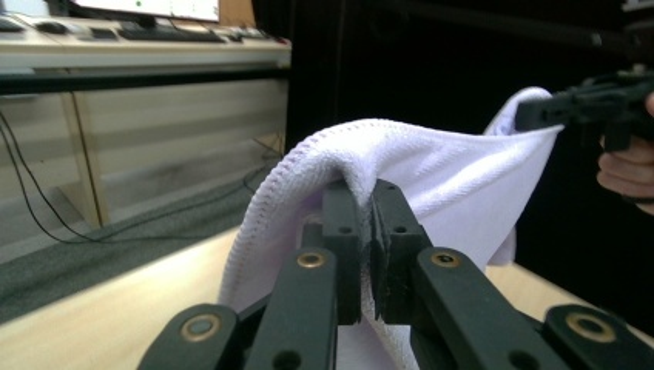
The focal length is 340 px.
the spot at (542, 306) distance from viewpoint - 20.4 in
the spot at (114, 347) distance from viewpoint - 14.0 in
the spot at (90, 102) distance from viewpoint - 47.3 in
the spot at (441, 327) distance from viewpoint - 2.2 in
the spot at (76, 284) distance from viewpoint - 45.0 in
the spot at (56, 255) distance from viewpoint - 48.5 in
